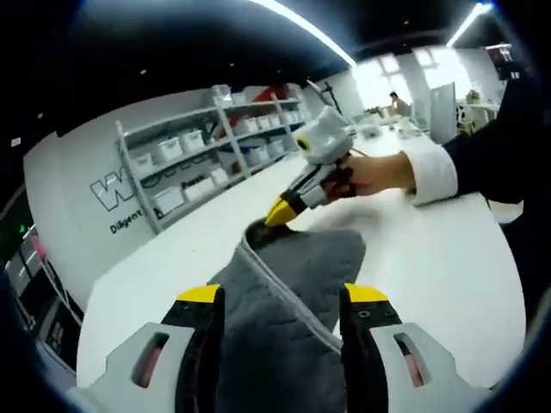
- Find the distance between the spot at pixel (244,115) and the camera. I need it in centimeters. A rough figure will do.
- 340 centimeters, roughly.
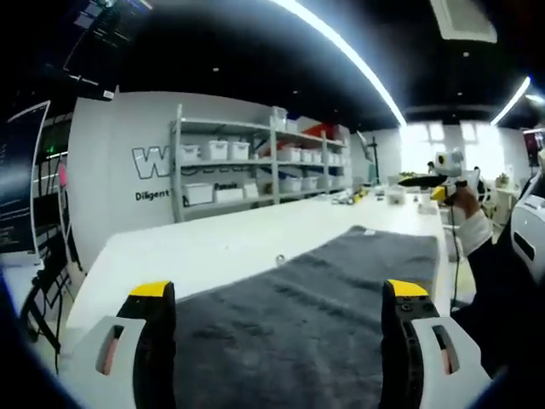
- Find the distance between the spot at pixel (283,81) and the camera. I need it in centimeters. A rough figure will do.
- 270 centimeters, roughly.
